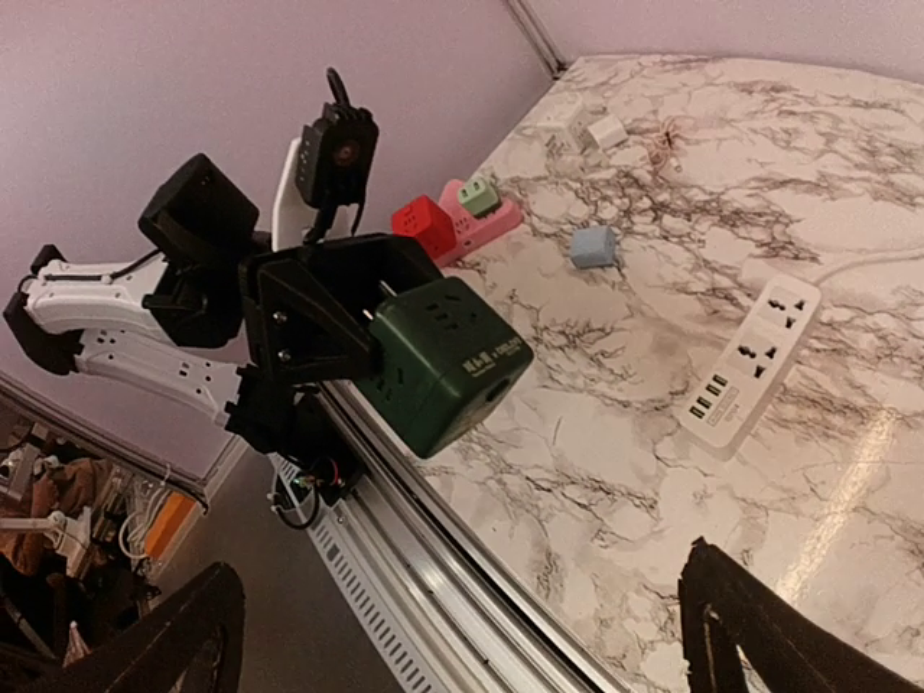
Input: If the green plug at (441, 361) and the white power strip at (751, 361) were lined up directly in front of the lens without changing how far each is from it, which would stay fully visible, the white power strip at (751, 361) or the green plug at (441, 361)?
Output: The green plug.
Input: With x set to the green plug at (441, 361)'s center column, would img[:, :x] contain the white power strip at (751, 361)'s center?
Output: No.
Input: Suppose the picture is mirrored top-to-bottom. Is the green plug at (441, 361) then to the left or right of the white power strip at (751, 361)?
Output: Left.
